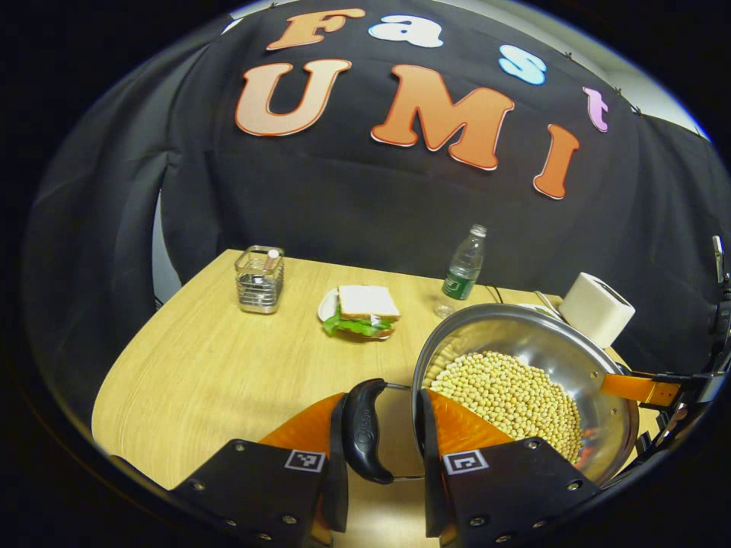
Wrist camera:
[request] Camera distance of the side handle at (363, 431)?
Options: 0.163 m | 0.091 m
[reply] 0.091 m
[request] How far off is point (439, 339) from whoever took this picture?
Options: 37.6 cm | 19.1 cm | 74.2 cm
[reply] 19.1 cm
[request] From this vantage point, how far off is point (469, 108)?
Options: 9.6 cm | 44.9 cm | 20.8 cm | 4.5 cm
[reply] 44.9 cm
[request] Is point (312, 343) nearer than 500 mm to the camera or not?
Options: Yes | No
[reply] Yes
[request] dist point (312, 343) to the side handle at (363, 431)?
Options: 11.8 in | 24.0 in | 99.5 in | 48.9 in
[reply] 11.8 in
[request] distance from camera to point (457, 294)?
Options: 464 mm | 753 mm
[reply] 464 mm
